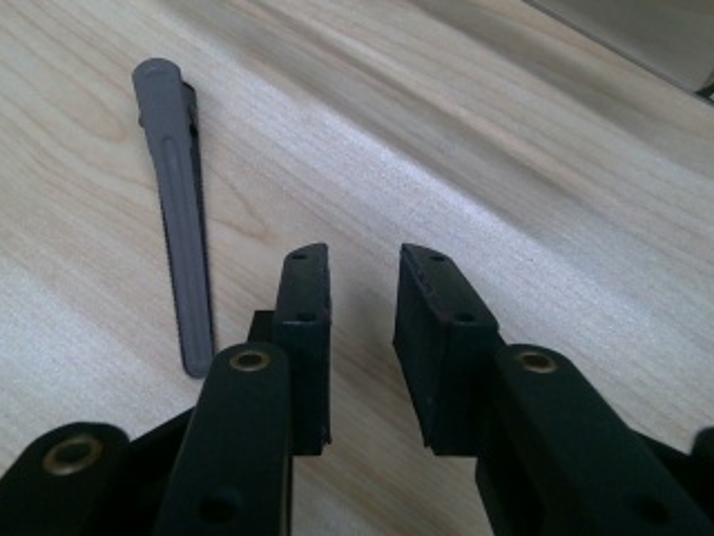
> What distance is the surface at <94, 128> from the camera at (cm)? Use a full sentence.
The surface at <94, 128> lies at roughly 12.6 centimetres from the camera.
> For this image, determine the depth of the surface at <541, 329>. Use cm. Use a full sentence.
The camera is separated from the surface at <541, 329> by 12.1 centimetres.
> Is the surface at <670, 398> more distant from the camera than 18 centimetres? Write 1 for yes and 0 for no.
0
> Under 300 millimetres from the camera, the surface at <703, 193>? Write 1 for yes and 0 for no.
1
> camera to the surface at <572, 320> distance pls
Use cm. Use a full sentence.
The surface at <572, 320> appears at a camera distance of 12.2 centimetres.
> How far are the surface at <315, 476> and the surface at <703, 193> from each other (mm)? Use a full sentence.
The direct distance between the surface at <315, 476> and the surface at <703, 193> works out to 121 millimetres.
